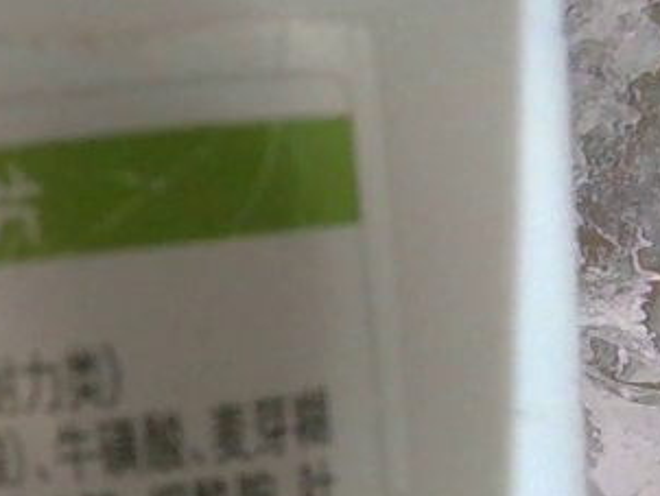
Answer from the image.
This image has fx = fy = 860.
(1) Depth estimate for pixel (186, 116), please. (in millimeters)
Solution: 43 mm
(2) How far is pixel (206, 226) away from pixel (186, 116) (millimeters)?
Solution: 5 mm
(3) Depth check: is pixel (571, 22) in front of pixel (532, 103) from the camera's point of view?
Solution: no
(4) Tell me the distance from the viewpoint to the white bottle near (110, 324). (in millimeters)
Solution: 41 mm
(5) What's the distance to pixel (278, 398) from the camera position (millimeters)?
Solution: 44 mm
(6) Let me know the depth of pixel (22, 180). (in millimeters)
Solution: 41 mm
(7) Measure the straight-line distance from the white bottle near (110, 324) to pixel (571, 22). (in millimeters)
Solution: 85 mm
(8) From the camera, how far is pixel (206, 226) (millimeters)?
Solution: 43 mm
